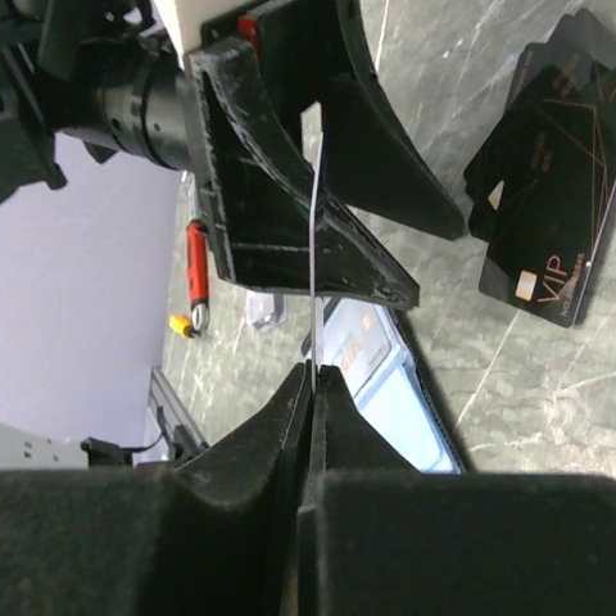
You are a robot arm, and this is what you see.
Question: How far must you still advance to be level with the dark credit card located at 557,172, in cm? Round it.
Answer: About 10 cm.

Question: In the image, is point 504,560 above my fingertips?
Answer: No.

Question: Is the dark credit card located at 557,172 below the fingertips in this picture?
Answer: No.

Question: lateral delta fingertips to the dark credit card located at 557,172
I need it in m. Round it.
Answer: 0.09 m right.

